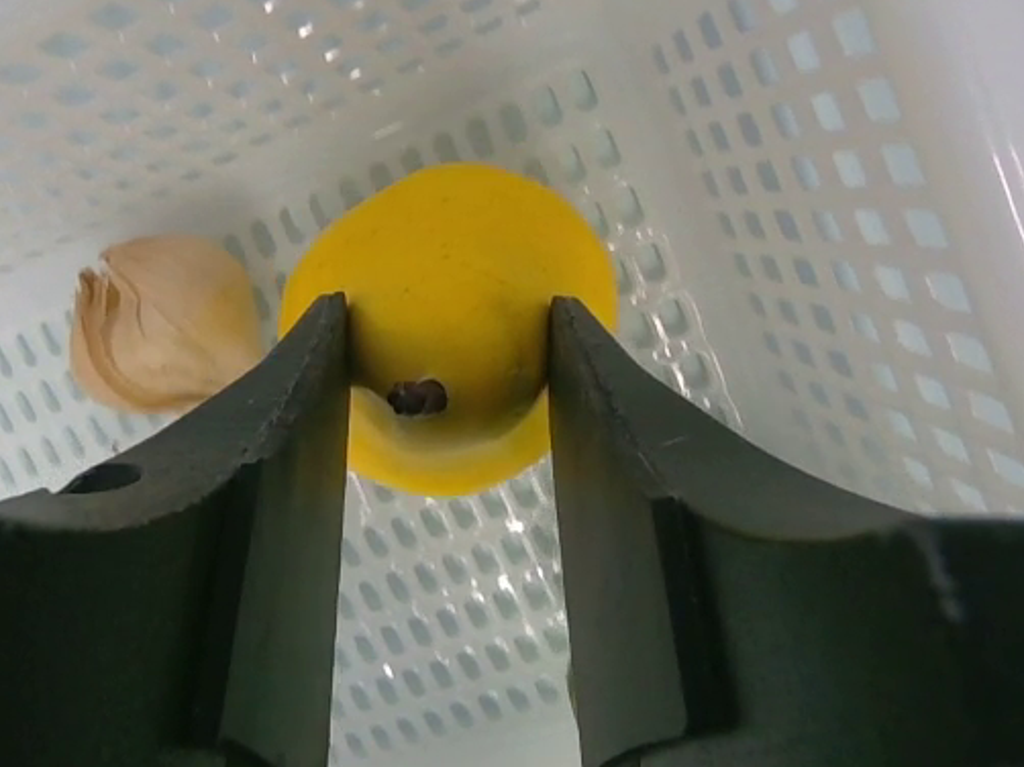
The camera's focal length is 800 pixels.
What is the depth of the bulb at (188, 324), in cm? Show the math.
Actual span ≈ 4.5 cm
Edge pixels: (70, 324), (260, 324)
Span in the image = 260 − 70 = 190 px
Distance from the camera = focal length × actual span ÷ span in the image = 800 × 4.5 ÷ 190 = 18.9 cm
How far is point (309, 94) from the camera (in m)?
0.191
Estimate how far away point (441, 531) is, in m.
0.235
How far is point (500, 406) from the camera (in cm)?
13.2
